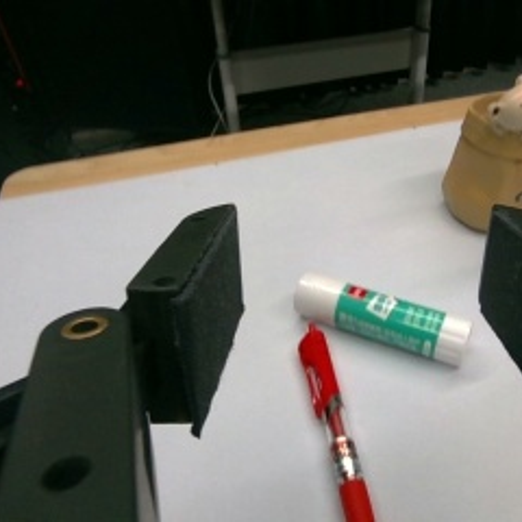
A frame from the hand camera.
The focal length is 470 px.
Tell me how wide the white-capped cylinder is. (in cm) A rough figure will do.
2cm
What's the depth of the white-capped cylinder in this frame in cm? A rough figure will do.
26cm
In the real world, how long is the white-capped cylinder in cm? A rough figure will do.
10cm
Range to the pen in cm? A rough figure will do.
25cm
